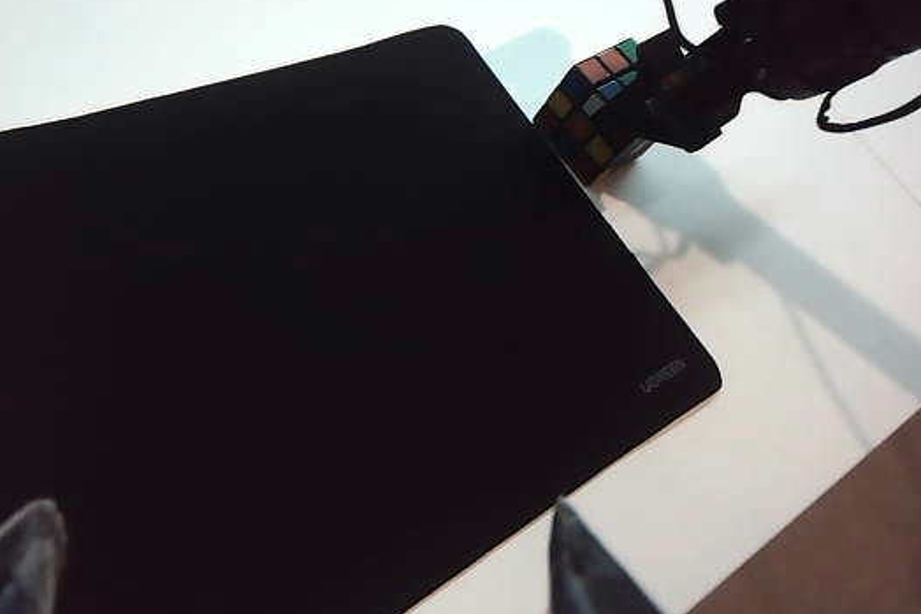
Question: In the left-right direction, how far is the cube at (x=593, y=111) from the fingers? Give it in cm.
Answer: Probably 13.3 centimetres to the right.

Question: How far in the gripper's pointing direction does the cube at (x=593, y=111) lie beyond the fingertips? Give it in cm.
Answer: That'd be 38.2 centimetres.

